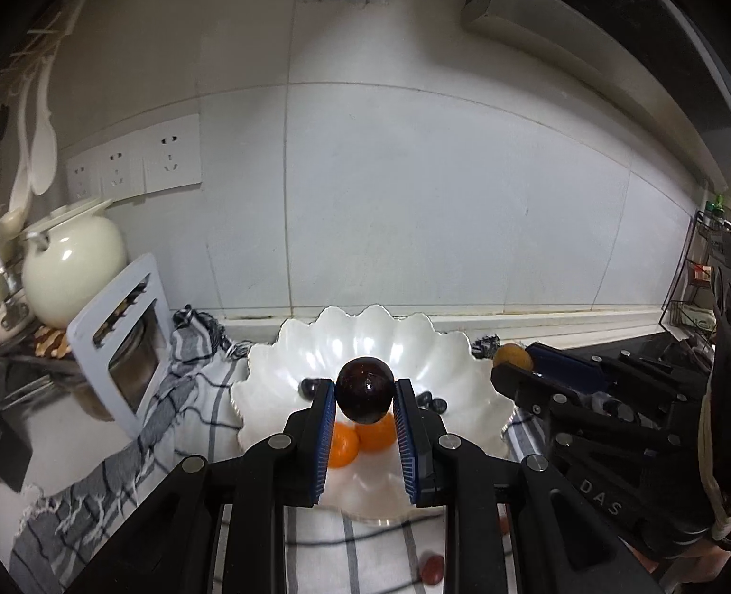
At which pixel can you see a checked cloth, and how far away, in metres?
(362,554), 0.176 metres

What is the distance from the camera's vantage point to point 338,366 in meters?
0.365

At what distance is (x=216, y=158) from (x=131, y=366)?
274 mm

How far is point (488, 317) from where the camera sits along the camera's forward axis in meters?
0.446

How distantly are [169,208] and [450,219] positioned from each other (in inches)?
14.69

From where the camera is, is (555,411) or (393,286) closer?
(555,411)

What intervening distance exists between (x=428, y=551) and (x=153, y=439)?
0.303 m

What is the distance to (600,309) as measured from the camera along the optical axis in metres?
0.492

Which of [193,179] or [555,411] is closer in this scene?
[555,411]

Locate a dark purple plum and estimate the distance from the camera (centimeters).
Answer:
[364, 391], 11.1 centimeters

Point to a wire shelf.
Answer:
[694, 293]

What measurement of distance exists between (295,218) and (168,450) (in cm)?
31.2

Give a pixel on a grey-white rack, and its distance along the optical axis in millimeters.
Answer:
(125, 341), 256 millimeters

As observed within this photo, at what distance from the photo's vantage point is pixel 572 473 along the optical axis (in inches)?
2.57

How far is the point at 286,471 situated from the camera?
6.8 centimetres

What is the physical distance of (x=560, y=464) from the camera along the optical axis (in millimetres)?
73

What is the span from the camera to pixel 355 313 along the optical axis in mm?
421

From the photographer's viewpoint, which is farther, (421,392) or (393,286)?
(393,286)

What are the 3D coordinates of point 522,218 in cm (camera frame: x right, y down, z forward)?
(23.0, -11.7, 37.4)

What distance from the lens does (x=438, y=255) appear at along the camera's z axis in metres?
0.392

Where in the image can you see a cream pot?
(73,270)

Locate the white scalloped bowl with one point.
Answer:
(414,344)

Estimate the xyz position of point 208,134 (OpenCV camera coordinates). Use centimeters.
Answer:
(-18.5, -19.7, 27.1)
